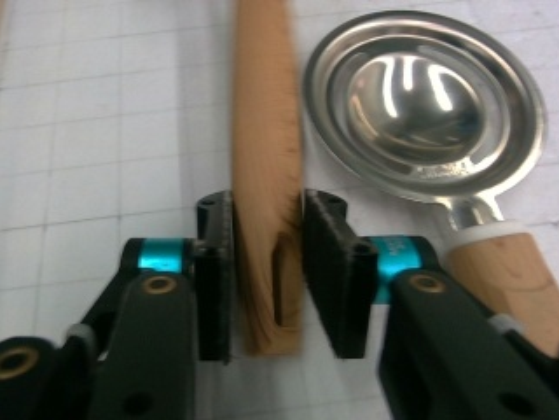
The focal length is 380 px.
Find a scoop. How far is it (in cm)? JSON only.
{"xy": [425, 109], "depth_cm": 12.0}
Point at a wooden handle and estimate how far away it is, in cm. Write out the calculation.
Location: (266, 149)
Edges: (233, 176), (301, 176)
Apparent size = 301 − 233 = 68 px
Real size ≈ 1.6 cm
Distance = focal length × real size / apparent size = 380 × 1.6 / 68 = 8.9 cm
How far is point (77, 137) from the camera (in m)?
0.133
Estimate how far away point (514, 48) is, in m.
0.142
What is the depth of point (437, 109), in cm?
12.0
